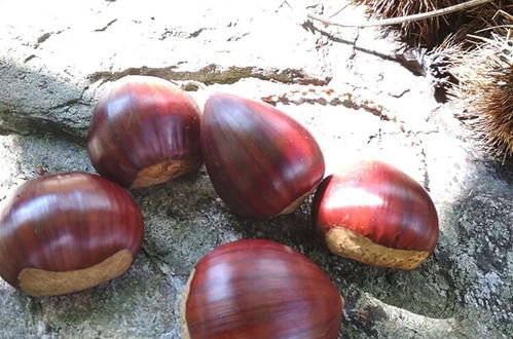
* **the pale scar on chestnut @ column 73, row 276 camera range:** 211 mm
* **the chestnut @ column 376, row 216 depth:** 218 mm
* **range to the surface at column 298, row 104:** 270 mm
